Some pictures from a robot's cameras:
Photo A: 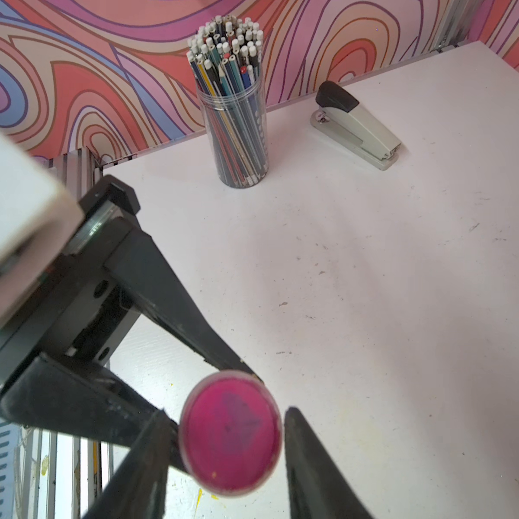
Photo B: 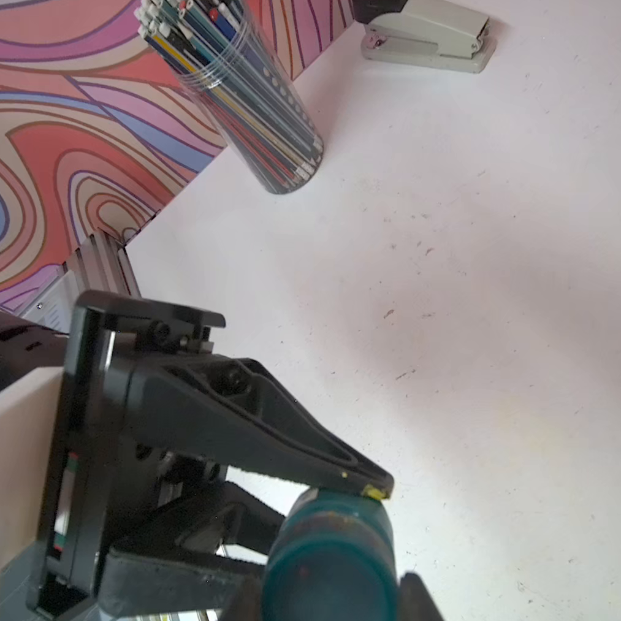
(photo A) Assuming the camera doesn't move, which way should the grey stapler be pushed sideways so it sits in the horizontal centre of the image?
Left.

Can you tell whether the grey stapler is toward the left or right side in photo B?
Right.

